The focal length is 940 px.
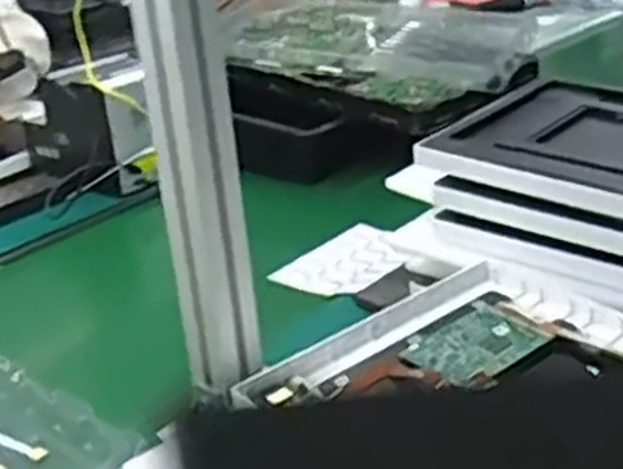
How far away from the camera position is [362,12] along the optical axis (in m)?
1.527

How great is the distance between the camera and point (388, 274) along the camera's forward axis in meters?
0.920

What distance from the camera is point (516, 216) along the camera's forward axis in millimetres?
789

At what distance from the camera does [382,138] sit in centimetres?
119.3

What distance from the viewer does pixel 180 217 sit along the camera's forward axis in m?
0.691

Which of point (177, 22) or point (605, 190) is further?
point (605, 190)

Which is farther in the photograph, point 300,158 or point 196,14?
point 300,158

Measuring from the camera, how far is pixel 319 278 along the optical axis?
0.970 metres

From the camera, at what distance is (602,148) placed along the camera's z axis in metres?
0.838

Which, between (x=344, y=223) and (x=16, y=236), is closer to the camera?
(x=16, y=236)

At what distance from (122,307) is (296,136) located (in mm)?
509

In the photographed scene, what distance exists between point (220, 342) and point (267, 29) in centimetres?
83.9

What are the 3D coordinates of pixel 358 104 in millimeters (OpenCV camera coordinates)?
(61, -168, 1214)

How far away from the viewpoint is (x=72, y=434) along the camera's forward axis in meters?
0.764

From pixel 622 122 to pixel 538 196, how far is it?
0.168 meters

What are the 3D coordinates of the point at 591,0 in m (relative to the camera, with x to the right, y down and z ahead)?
(0.652, -0.546, 2.101)

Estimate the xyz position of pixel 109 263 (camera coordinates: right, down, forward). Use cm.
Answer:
(-31.3, 4.3, 155.1)

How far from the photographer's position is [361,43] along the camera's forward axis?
1457 mm

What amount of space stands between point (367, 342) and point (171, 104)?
22.5cm

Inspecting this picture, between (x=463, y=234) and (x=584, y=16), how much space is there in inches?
51.97

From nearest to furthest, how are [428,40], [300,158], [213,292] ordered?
[213,292]
[300,158]
[428,40]

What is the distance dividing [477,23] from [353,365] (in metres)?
0.968

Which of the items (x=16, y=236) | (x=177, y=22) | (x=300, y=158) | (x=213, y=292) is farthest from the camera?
(x=300, y=158)
